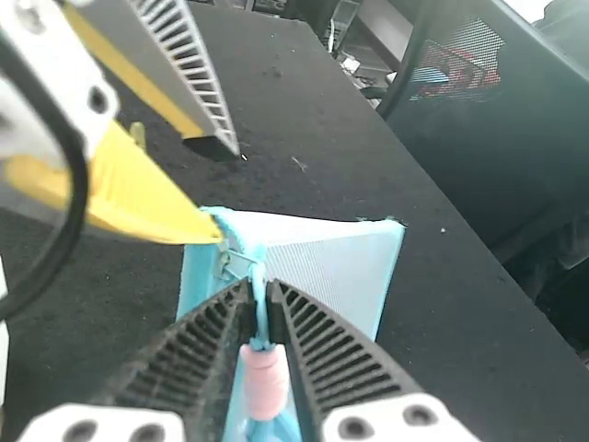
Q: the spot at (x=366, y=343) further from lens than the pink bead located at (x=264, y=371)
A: no
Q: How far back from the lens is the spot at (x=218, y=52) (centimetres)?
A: about 52.9 cm
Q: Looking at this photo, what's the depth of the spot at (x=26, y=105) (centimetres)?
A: about 7.1 cm
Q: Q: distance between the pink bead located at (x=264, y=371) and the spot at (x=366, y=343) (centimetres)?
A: about 5.3 cm
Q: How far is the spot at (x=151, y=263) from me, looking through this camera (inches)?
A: about 12.3 in
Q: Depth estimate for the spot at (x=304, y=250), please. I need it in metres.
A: about 0.180 m
